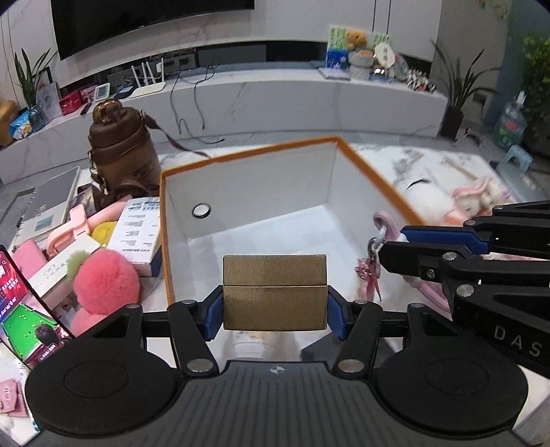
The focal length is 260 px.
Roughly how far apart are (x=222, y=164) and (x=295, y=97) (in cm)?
113.7

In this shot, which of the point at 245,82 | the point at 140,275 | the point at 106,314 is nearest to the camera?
the point at 106,314

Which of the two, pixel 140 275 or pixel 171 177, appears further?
pixel 140 275

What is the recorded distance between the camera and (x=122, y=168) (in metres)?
0.34

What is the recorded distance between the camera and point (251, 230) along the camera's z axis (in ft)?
1.12

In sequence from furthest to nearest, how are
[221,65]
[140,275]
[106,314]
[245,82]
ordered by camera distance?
[221,65] → [245,82] → [140,275] → [106,314]

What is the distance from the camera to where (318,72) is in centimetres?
124.8

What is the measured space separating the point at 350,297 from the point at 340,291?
1.4cm

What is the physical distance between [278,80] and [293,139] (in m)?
0.33

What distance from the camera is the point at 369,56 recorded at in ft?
3.63

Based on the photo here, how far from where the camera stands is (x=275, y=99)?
120.5cm

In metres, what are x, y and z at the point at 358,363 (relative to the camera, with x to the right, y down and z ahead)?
(0.022, 0.036, 0.060)

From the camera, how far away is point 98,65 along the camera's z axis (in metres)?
1.05

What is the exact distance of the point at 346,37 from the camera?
112.0 centimetres

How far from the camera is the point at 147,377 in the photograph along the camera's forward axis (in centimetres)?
5.2

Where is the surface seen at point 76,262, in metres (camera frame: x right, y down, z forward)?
(-0.231, 0.038, 0.228)

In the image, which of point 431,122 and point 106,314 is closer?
point 106,314

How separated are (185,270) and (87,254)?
0.419 ft

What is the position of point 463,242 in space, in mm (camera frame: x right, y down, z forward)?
(97, 6, 107)

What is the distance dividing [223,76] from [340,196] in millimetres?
1219

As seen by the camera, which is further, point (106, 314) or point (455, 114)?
point (455, 114)

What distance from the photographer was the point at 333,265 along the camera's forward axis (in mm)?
307

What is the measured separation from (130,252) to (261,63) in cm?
142.2
